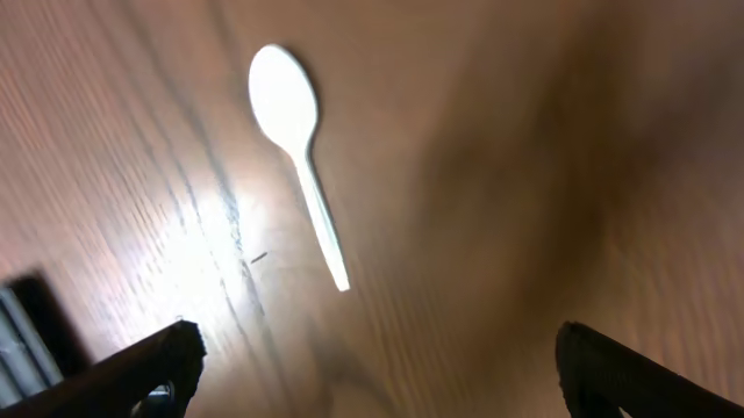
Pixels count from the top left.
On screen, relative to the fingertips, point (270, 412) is lower.
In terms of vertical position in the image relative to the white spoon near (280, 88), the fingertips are further down.
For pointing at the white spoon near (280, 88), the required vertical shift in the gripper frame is up.
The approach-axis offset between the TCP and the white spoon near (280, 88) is 18.2 cm.
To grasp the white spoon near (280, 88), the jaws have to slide left.
